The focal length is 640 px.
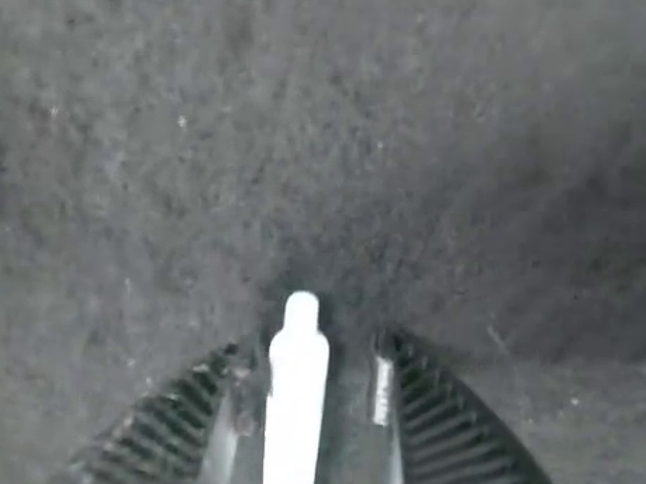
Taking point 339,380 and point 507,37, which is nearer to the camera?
point 507,37

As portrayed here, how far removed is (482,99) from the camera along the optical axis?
9.6 centimetres

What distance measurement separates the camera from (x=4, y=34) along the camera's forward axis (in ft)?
0.311

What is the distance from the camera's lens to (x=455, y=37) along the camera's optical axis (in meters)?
0.092

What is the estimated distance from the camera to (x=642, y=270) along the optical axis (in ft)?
0.357

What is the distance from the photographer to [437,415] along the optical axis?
10.1 cm

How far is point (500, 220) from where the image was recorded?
0.105 m

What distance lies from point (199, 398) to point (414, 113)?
0.190 ft

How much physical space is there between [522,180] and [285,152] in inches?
1.48

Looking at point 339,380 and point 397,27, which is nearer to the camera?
point 397,27

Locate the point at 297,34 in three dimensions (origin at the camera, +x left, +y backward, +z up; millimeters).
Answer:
(4, -92, 30)

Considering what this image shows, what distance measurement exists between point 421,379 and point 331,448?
36 millimetres

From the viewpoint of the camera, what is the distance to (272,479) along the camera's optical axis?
0.130 m

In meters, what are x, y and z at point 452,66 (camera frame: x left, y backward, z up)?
(-0.019, -0.094, 0.025)

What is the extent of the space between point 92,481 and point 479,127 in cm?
7.7

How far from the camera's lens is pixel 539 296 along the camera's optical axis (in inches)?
4.43

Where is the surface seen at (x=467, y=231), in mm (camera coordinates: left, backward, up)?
(-24, -107, 2)

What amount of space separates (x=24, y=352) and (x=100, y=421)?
22 mm

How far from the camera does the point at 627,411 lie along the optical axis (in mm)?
125

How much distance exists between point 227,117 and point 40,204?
0.122ft
